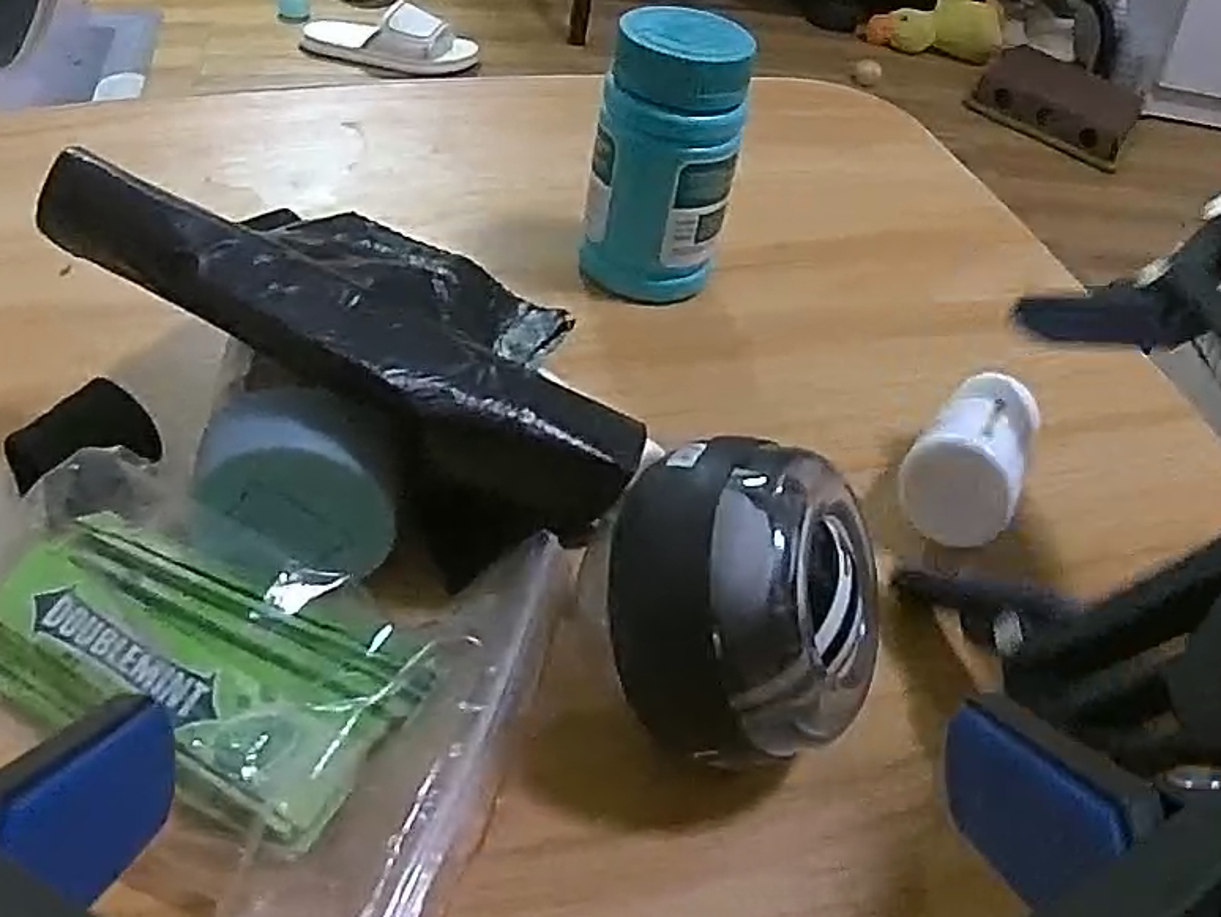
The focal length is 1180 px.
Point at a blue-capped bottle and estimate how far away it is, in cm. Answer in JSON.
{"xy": [671, 120], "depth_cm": 35.1}
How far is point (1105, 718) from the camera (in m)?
0.232
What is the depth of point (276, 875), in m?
0.206
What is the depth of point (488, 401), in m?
0.257
